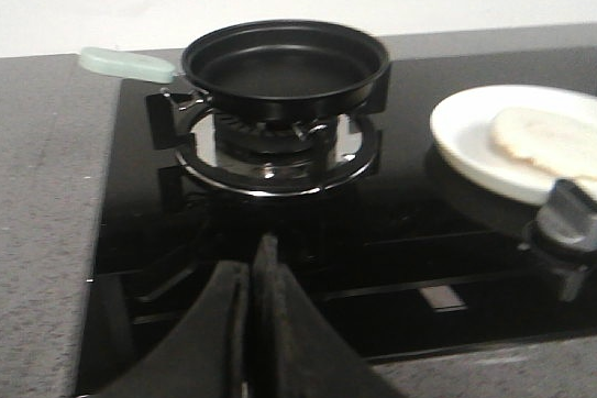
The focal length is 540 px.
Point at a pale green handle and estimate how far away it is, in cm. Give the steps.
Position in the image: (125, 64)
Edges: (78, 57), (177, 73)
Size in the image = sqrt((177 - 78)^2 + (73 - 57)^2) = 100 px
Physical size ≈ 6.7 cm
Depth = focal length * physical size / size in the image = 540 * 6.7 / 100 = 36.2 cm
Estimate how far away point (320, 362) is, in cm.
7.7
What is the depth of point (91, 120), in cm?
54.0
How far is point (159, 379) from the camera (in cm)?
7.0
